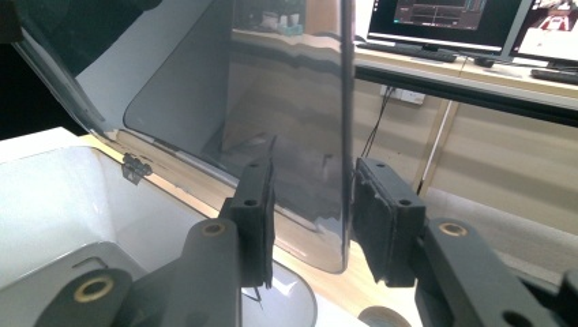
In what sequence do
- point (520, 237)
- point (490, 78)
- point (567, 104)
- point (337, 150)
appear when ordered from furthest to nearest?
1. point (520, 237)
2. point (490, 78)
3. point (567, 104)
4. point (337, 150)

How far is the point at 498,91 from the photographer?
73.6cm

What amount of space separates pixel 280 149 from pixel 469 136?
1.253m

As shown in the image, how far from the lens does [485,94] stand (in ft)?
2.458

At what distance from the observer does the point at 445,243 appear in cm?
6.2

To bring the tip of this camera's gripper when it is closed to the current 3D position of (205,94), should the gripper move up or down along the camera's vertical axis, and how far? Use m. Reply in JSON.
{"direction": "up", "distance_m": 0.037}

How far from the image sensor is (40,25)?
0.181 metres

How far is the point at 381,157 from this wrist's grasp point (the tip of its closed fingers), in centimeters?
129.9

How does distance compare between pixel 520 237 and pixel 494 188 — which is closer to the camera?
pixel 494 188

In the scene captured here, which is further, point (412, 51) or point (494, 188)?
point (412, 51)

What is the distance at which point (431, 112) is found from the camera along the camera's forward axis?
116.9 cm

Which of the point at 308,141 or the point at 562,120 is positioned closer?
the point at 308,141

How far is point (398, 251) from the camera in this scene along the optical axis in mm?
75

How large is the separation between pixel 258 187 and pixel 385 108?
1259 millimetres

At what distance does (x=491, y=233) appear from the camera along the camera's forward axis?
1.382m

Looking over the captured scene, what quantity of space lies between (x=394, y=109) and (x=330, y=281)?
1075 mm

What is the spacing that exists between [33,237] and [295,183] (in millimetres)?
245

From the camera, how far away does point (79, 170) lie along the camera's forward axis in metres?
0.239

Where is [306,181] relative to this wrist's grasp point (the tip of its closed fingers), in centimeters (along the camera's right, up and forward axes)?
(-0.3, 0.0, -0.9)

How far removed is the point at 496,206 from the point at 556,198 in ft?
0.602

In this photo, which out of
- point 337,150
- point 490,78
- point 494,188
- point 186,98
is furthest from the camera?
point 494,188

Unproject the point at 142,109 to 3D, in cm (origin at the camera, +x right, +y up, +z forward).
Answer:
(-8.6, 3.2, 17.5)

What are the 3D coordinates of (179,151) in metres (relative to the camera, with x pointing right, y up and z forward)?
(-0.062, 0.006, 0.167)

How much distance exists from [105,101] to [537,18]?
1.521 m

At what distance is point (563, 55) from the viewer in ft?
3.685

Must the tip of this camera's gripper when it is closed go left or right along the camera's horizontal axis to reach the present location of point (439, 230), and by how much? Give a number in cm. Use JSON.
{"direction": "right", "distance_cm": 2.5}

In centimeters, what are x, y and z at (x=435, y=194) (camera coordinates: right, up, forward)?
(64.3, -13.7, 129.1)
